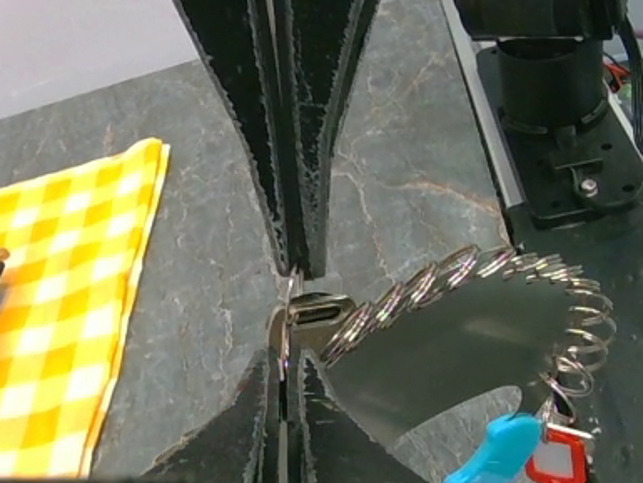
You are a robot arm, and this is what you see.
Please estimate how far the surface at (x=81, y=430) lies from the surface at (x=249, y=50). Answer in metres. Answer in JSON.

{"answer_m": 0.31}

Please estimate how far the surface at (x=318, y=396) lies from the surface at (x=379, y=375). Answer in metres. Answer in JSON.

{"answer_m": 0.05}

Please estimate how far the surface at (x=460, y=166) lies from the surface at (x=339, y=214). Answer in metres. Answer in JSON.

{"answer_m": 0.09}

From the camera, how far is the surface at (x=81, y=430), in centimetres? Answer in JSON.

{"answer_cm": 37}

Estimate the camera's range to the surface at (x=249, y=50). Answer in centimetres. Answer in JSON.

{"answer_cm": 13}

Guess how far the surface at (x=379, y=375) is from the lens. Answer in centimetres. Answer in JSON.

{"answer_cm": 16}

